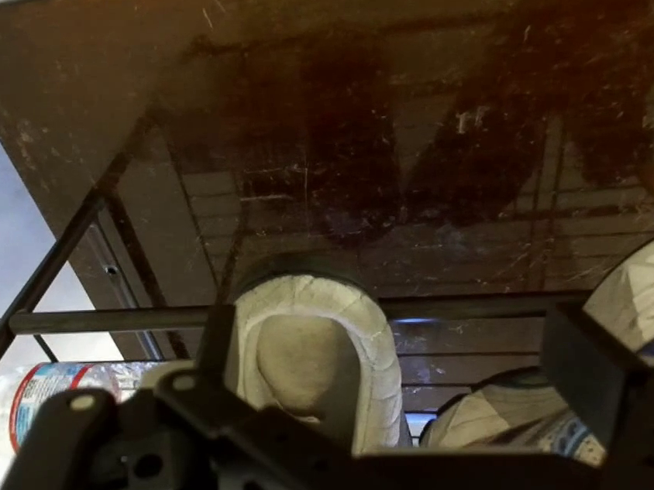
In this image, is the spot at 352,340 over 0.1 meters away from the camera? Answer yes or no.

Yes

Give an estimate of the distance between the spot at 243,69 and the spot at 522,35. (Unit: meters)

The distance is about 0.178 meters.

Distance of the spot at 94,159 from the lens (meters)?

I'd estimate 0.441 meters.

